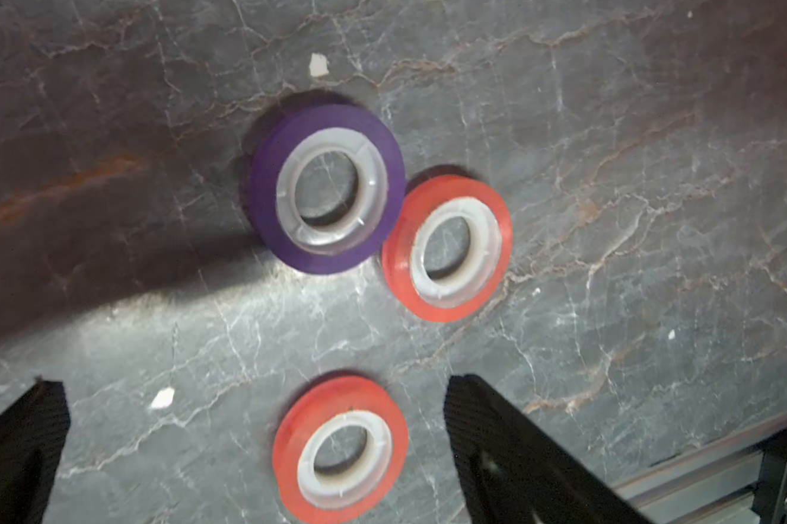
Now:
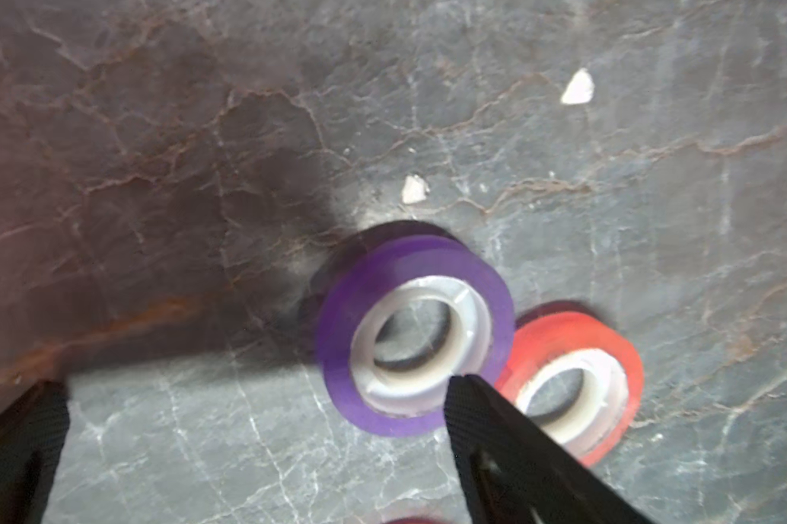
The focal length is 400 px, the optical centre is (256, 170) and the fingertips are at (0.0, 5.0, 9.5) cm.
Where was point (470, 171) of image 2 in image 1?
[361, 51]
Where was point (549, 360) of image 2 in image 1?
[437, 207]
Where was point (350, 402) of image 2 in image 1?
[282, 245]
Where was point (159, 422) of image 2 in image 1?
[118, 274]
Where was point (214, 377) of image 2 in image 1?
[165, 229]
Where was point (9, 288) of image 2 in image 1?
out of view
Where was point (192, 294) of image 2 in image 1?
[143, 151]
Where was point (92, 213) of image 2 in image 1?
[55, 74]
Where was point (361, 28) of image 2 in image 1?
out of view
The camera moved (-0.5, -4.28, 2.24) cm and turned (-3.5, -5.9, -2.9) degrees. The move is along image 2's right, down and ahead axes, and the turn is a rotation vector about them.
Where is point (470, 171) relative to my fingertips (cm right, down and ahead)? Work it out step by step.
Same point in image 1: (361, 51)
Lens distortion: small
With the camera's turn undone = (361, 51) rotated by (3.5, 5.9, 2.9) degrees = (416, 26)
Shift in y = 26 - 171 = -145 px
Pixels from centre = 26 - 170 = -144 px
Depth = (focal length * move down - pixels from centre * move ahead) / shift = (400 * (-4.28) - (-144) * 2.24) / (-145) = (-1712 - (-322.56)) / (-145) = -1389.44 / (-145) = 9.6 cm
Right of the camera = (x - centre x) * depth / focal length = (470 - 256) * 9.6 / 400 = 5.1 cm
Down from the camera = (y - centre y) * depth / focal length = (171 - 170) * 9.6 / 400 = 0.0 cm
From the fingertips = (right, down, depth) - fingertips = (5.1, 0.0, 9.6) - (0.0, 5.0, 9.5) = (5.1, -5.0, 0.1) cm
Would closing now pinch that exact spot? no
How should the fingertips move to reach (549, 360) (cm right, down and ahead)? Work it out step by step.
Same point in image 1: (437, 207)
Lens distortion: small
With the camera's turn undone = (437, 207) rotated by (3.5, 5.9, 2.9) degrees = (487, 194)
Shift in y = 194 - 360 = -166 px
Pixels from centre = 194 - 170 = 24 px
Depth = (focal length * move down - pixels from centre * move ahead) / shift = (400 * (-4.28) - 24 * 2.24) / (-166) = (-1712 - 53.76) / (-166) = -1765.76 / (-166) = 10.6 cm
Right of the camera ~ 7.8 cm
Down from the camera ~ 4.7 cm
From the fingertips = (right, down, depth) - fingertips = (7.8, 4.7, 10.6) - (0.0, 5.0, 9.5) = (7.8, -0.3, 1.1) cm
Would closing now pinch that exact spot? no
